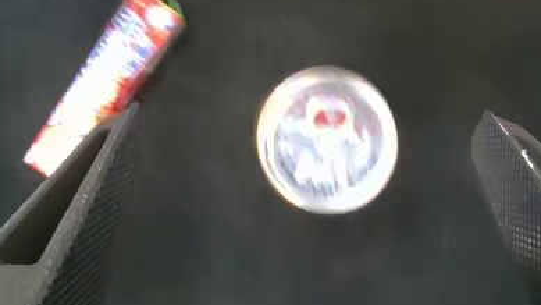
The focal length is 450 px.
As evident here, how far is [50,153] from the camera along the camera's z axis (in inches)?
10.73

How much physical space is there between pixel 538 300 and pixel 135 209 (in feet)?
0.786

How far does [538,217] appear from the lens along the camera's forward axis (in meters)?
0.093

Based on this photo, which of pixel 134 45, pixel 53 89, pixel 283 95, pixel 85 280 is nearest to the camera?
pixel 85 280

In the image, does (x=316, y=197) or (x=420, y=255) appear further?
(x=420, y=255)

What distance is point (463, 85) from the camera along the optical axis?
27.2 centimetres

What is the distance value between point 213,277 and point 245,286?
0.068ft

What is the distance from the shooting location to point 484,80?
271 millimetres

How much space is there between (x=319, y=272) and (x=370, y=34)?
14.9 cm

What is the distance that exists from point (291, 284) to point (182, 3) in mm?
187

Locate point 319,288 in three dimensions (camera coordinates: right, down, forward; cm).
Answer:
(3.0, 8.5, 28.1)

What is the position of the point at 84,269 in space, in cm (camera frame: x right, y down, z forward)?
(-3.6, 2.3, 8.8)

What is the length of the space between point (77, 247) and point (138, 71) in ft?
0.650

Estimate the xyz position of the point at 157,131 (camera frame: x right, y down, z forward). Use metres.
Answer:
(-0.070, -0.013, 0.284)

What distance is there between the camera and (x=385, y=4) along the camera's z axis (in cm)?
27.2

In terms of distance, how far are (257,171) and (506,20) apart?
0.177 meters

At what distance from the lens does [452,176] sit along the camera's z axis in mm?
274

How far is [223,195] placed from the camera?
0.925 feet

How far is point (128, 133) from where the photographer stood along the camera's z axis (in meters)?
0.114

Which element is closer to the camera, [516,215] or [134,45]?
[516,215]

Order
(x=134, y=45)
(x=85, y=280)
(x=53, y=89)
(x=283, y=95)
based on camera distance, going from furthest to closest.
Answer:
(x=53, y=89) → (x=134, y=45) → (x=283, y=95) → (x=85, y=280)

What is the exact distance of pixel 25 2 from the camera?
0.282 meters

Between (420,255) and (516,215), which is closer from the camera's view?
(516,215)
